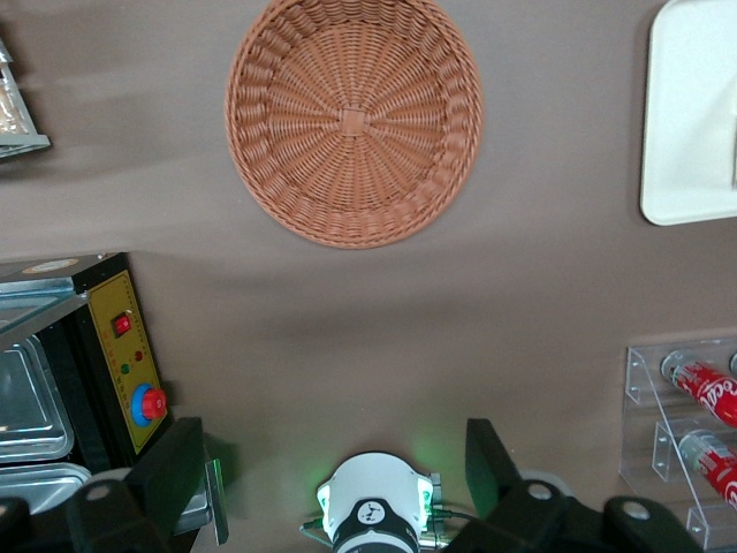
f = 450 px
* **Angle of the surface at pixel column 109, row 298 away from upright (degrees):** 1
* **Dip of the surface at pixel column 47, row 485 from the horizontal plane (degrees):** 12
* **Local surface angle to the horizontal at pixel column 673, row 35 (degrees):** 0
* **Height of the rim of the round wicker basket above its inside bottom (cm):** 4.3
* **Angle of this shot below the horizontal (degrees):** 73
